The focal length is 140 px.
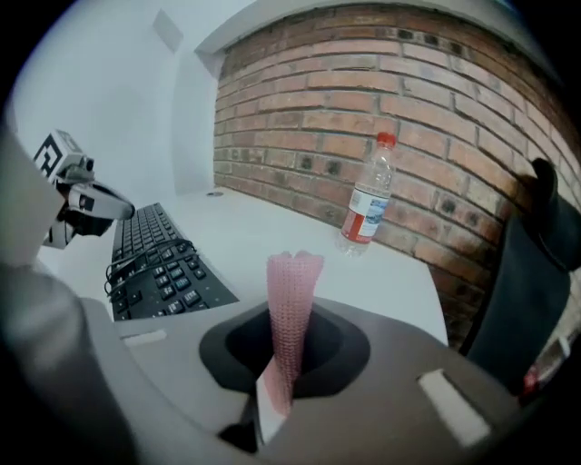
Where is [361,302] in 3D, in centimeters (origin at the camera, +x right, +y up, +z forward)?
(9.8, -10.3, 16.1)

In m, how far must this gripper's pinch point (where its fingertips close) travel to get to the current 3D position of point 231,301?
0.056

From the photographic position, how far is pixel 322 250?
0.261 metres

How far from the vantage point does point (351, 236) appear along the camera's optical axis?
235mm

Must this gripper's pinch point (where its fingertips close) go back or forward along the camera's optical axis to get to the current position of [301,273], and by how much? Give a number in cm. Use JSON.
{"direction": "back", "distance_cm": 3.7}

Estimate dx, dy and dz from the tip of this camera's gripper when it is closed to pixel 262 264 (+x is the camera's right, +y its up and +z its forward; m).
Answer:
(-0.035, -0.005, 0.099)

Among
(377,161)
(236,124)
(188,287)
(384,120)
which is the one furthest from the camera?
(236,124)

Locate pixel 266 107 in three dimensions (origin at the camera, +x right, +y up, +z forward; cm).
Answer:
(-7.6, 38.6, 35.7)

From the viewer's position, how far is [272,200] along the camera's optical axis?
46.3 centimetres

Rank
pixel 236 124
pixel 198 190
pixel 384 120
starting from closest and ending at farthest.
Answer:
pixel 384 120
pixel 236 124
pixel 198 190

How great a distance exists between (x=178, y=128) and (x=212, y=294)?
693mm

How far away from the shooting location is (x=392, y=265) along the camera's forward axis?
0.789ft

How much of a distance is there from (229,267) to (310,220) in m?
0.261

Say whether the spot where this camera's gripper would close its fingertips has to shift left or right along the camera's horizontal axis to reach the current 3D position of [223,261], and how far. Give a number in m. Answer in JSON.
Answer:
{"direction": "left", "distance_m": 0.096}

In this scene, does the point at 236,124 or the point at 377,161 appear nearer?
the point at 377,161

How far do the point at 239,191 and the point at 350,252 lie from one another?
485 mm

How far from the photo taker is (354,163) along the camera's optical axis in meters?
0.293

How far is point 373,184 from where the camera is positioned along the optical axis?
19.3 cm

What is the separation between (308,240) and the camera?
0.288m

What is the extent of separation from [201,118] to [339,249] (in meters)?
0.760

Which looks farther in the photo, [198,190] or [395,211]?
[198,190]

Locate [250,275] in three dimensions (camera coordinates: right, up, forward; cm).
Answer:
(-5.6, -6.8, 18.2)

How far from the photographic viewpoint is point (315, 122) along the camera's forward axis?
30.4 cm

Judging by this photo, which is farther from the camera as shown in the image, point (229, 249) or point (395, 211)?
point (395, 211)

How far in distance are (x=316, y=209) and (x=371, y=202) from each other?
196mm

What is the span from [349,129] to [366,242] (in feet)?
0.859

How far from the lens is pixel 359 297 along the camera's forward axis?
6.66 inches
